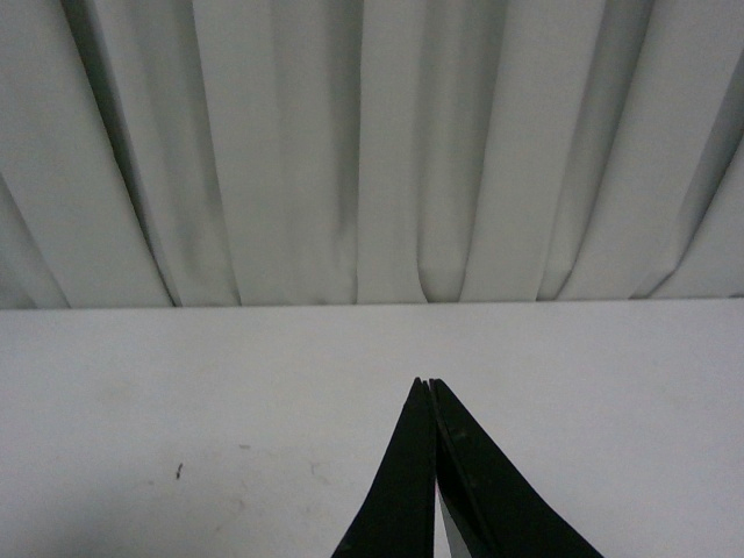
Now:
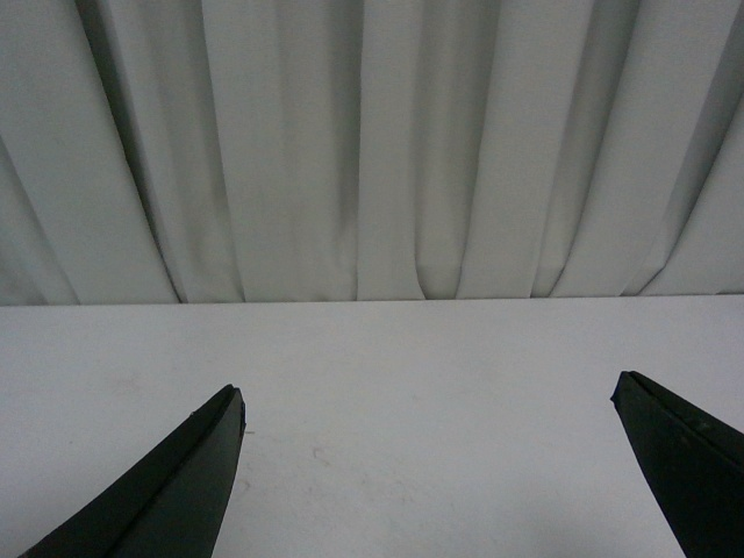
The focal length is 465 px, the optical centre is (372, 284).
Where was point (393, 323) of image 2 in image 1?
[394, 328]
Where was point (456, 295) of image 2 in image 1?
[459, 299]
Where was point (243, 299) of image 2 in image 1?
[239, 303]
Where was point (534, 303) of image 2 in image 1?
[540, 307]
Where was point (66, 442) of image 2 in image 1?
[53, 456]
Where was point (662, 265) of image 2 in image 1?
[672, 268]
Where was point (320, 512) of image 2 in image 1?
[317, 533]
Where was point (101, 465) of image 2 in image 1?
[89, 482]
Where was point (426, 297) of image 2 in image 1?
[428, 300]
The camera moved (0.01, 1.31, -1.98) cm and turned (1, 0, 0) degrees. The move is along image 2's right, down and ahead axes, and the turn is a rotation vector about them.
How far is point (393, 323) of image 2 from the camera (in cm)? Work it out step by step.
In image 1: (394, 328)
Lens distortion: small
Without the rotation = (394, 328) rotated by (-1, 0, 0) degrees = (394, 336)
Shift in y = 336 − 323 = 13 px
Pixels from centre = 336 − 284 = 52 px
Depth = (focal length × move down − pixels from centre × move ahead) ÷ shift = (465 × 1.31 − 52 × (-1.98)) ÷ 13 = (609.15 − (-102.96)) ÷ 13 = 712.11 ÷ 13 = 54.8 cm
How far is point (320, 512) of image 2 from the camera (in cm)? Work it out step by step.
In image 1: (317, 533)
Lens distortion: small
Without the rotation = (317, 533) rotated by (-1, 0, 0) degrees = (316, 544)
Shift in y = 544 − 512 = 32 px
Pixels from centre = 544 − 284 = 260 px
Depth = (focal length × move down − pixels from centre × move ahead) ÷ shift = (465 × 1.31 − 260 × (-1.98)) ÷ 32 = (609.15 − (-514.8)) ÷ 32 = 1123.95 ÷ 32 = 35.1 cm
